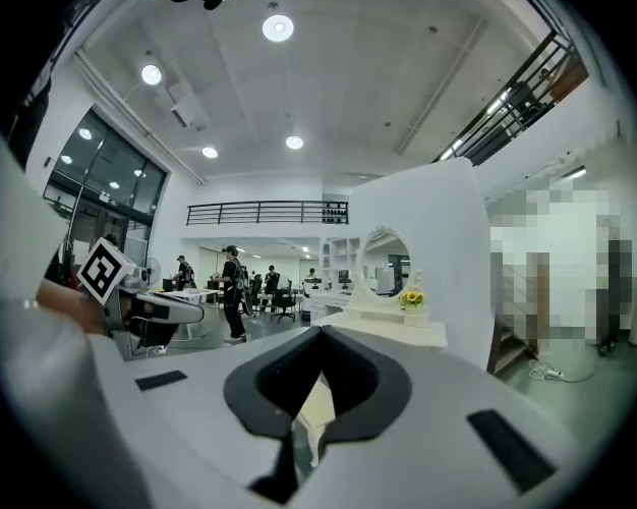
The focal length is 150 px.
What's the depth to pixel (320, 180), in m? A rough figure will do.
5.3 m.
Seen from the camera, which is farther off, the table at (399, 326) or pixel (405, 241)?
Pixel (405, 241).
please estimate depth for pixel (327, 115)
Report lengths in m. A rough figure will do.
3.8 m.
